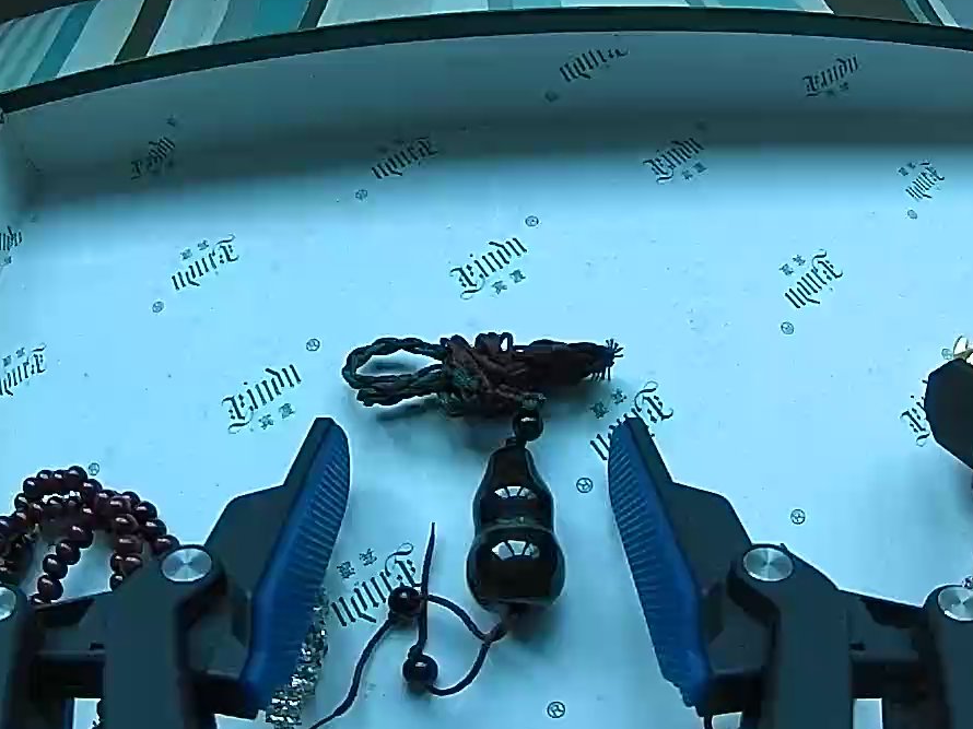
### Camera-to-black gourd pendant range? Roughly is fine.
Approximately 11cm.

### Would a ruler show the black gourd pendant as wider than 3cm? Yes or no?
No.

